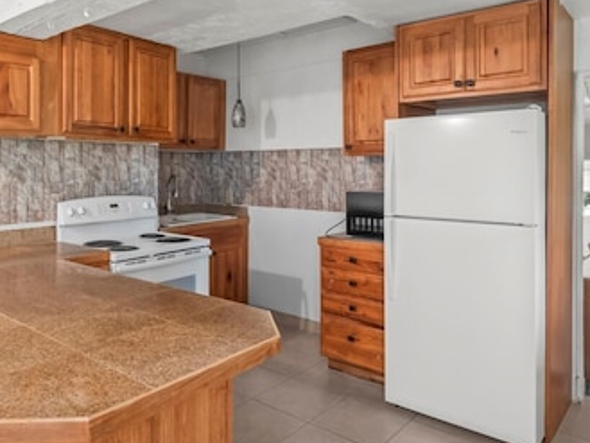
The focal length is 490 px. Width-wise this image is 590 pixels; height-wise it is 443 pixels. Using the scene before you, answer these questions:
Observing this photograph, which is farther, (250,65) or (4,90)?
(250,65)

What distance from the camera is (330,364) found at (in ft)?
11.7

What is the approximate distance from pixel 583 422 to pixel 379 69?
2429 mm

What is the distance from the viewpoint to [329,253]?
136 inches

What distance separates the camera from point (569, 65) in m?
2.93

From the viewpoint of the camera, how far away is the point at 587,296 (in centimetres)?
375

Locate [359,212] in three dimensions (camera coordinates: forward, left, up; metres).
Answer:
(3.77, -0.46, 0.09)

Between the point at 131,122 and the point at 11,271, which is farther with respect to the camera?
the point at 131,122

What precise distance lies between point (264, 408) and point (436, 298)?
117 centimetres

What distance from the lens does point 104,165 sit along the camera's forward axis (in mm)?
3287

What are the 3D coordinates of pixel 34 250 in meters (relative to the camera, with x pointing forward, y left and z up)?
(2.68, 1.49, -0.16)

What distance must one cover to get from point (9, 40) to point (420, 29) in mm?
2299

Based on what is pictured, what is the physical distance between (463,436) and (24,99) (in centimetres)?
294

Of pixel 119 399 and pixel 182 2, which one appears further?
pixel 182 2

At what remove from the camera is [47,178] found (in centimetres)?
294

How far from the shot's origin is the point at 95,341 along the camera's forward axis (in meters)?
1.30

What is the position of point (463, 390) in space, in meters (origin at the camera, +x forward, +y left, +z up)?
(2.83, -0.86, -0.86)

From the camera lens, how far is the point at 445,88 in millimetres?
2840

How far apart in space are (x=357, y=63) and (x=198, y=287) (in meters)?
1.97

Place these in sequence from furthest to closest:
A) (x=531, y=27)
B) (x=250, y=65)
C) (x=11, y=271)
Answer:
1. (x=250, y=65)
2. (x=531, y=27)
3. (x=11, y=271)

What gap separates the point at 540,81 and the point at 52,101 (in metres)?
2.60

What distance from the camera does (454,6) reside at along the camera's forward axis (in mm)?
2630

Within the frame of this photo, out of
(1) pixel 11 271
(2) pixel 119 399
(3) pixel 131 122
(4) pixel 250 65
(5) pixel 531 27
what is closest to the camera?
(2) pixel 119 399
